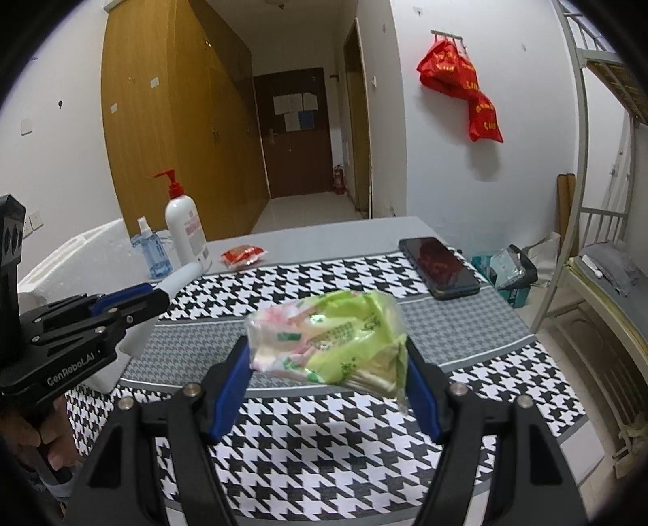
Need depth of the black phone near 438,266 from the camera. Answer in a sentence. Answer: Measured from the camera, the black phone near 438,266 is 34 centimetres away.
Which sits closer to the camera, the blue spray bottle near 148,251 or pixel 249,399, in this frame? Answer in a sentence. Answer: Between pixel 249,399 and the blue spray bottle near 148,251, the nearer to the camera turns out to be pixel 249,399.
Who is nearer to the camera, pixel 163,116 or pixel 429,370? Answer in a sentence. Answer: Looking at pixel 163,116 and pixel 429,370, what sits nearer the lens is pixel 429,370.
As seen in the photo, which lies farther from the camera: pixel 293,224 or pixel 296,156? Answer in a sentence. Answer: Of pixel 293,224 and pixel 296,156, the more distant from the viewpoint is pixel 296,156.
